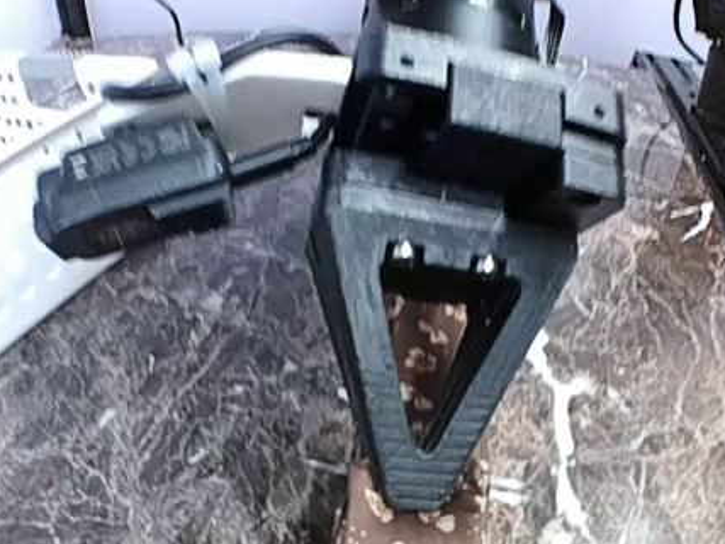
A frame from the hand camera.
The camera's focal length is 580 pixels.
- Depth of the point at (180, 456) from the viewer? I need it in centimetres.
= 18.1
- Depth of the point at (179, 189) from the viewer? I need it in centimetres.
= 13.7
- Depth of the point at (430, 524) from the viewer? I need it in centimetres.
= 12.9
- Depth of the point at (174, 113) from the viewer? I need it in centimetres.
= 14.2
- Depth of the point at (199, 497) from the viewer? I need it in centimetres.
= 16.9
- Depth of the point at (73, 277) from the viewer? I need it in centimetres.
= 23.8
- the depth at the point at (199, 107)? I need it in centimetres.
= 14.4
- How much distance lies between the point at (179, 189) and the point at (73, 277), point to point? I need it in centimetres.
= 13.3
